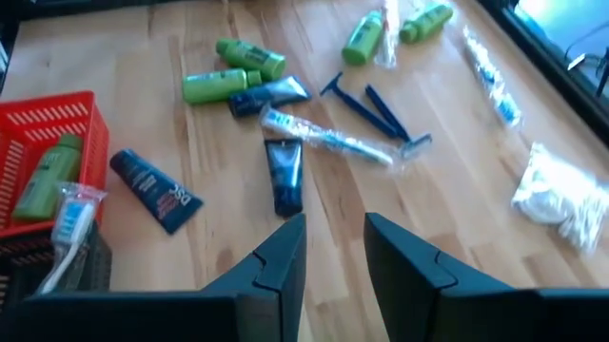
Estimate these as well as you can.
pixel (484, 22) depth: 19.4in
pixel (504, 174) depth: 14.0in
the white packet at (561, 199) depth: 12.5in
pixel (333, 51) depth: 17.7in
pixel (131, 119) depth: 15.0in
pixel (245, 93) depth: 14.8in
